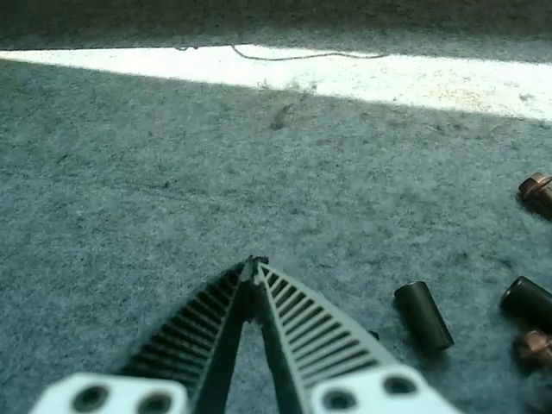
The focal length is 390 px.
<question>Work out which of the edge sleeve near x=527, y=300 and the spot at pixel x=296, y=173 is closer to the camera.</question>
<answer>the edge sleeve near x=527, y=300</answer>
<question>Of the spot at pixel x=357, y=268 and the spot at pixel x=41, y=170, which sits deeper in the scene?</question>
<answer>the spot at pixel x=41, y=170</answer>
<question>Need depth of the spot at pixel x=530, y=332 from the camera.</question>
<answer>191 millimeters</answer>
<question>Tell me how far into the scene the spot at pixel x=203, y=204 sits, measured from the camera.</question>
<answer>261 millimeters</answer>
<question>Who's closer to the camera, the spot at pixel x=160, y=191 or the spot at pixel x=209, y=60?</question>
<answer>the spot at pixel x=160, y=191</answer>
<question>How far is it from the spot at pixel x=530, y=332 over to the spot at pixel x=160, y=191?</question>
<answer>230 millimeters</answer>
